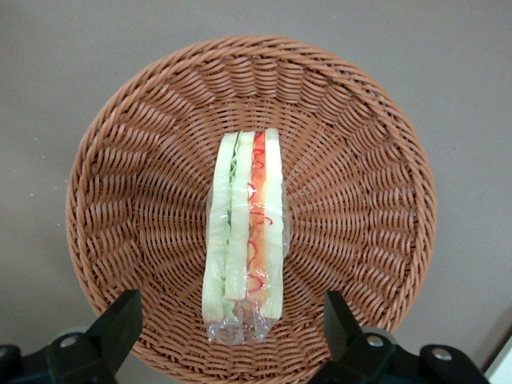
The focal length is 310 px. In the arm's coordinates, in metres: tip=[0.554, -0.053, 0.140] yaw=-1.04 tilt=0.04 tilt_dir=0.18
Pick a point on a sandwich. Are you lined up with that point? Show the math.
Sandwich: pixel (246, 232)
Going straight down, the gripper lands at: (236, 285)
Error right in the image ≈ 0.005 m
Error up in the image ≈ 0.025 m
Image right, in the arm's axes = (cos(yaw), sin(yaw)) = (cos(-1.04), sin(-1.04)) = (0.506, -0.862)
Image up, in the arm's axes = (-sin(yaw), cos(yaw)) = (0.862, 0.506)
Move = error right × image right + error up × image up = 0.005 × (0.506, -0.862) + 0.025 × (0.862, 0.506) = (0.024, 0.008) m
Goal = tip + move = (0.554, -0.053) + (0.024, 0.008) = (0.578, -0.045) m
Distance to move = √(0.024² + 0.008²) = 0.025 m
Lined up (within 0.02 m)? 0.025 ≥ 0.02, so no
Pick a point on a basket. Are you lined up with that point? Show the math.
Basket: pixel (365, 192)
Going straight down, the gripper lands at: (236, 285)
Error right in the image ≈ 0.112 m
Error up in the image ≈ 0.039 m
Image right, in the arm's axes = (cos(yaw), sin(yaw)) = (cos(-1.04), sin(-1.04)) = (0.506, -0.862)
Image up, in the arm's axes = (-sin(yaw), cos(yaw)) = (0.862, 0.506)
Move = error right × image right + error up × image up = 0.112 × (0.506, -0.862) + 0.039 × (0.862, 0.506) = (0.090, -0.077) m
Goal = tip + move = (0.554, -0.053) + (0.090, -0.077) = (0.644, -0.130) m
Distance to move = √(0.090² + (-0.077)²) = 0.118 m
Lined up (within 0.02 m)? 0.118 ≥ 0.02, so no
